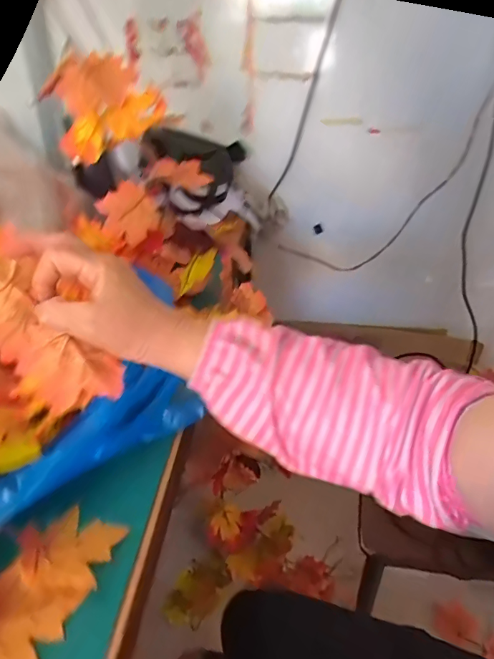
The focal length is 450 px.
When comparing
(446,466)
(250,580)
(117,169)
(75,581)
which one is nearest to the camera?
(446,466)

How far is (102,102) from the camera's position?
0.536m

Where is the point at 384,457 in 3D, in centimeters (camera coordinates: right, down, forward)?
(10.0, 9.3, 33.0)

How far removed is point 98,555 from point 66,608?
0.039m

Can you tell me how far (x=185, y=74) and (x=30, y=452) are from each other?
985mm

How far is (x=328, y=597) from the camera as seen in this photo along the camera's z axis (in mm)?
1014

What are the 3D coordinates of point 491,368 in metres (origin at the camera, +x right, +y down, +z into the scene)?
(0.673, 0.107, 1.243)

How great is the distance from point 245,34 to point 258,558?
1171mm

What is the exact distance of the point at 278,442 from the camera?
1.140ft

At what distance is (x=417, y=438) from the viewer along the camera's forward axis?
319 mm

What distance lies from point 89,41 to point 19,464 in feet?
2.702

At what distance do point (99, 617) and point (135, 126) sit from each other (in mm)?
513

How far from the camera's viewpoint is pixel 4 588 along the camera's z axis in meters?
0.334

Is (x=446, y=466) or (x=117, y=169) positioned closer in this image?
(x=446, y=466)

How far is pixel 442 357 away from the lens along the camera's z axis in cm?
127.9

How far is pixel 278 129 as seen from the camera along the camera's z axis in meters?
1.111

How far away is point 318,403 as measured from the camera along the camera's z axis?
13.21 inches

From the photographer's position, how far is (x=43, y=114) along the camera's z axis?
106.4 cm

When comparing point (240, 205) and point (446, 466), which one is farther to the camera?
point (240, 205)

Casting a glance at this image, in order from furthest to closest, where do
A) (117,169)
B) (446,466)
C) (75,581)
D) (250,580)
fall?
(250,580) > (117,169) > (75,581) > (446,466)

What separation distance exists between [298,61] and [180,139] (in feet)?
1.239

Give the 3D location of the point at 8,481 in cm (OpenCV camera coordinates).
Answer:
(-19.5, 12.4, 36.8)

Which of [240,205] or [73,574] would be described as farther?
[240,205]
